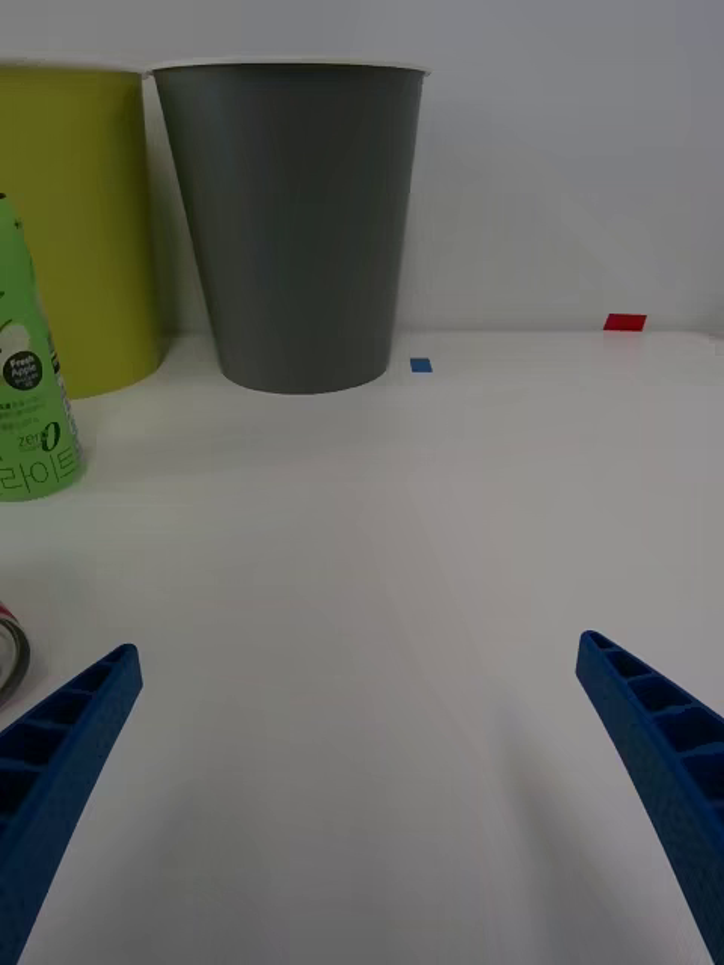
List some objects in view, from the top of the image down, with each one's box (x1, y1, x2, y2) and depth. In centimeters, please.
- yellow bin: [0, 63, 161, 398]; 39.6 cm
- dark gray bin: [152, 63, 425, 394]; 39.6 cm

